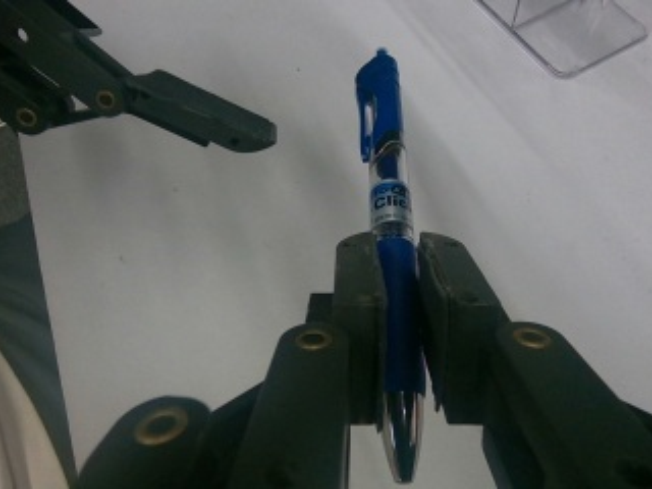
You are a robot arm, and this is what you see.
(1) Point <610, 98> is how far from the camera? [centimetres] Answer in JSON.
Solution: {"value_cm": 20.6}
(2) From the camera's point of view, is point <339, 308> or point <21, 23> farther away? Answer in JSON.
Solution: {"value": "point <21, 23>"}
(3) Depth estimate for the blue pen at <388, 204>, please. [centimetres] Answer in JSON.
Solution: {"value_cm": 10.7}
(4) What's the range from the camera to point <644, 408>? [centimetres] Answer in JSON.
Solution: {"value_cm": 15.3}
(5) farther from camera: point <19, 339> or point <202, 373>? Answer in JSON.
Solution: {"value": "point <19, 339>"}
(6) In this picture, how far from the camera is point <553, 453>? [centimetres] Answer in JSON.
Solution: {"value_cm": 5.0}
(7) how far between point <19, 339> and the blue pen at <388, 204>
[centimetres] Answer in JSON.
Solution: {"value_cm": 22.5}
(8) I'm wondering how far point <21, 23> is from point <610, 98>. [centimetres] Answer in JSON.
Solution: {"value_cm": 23.6}
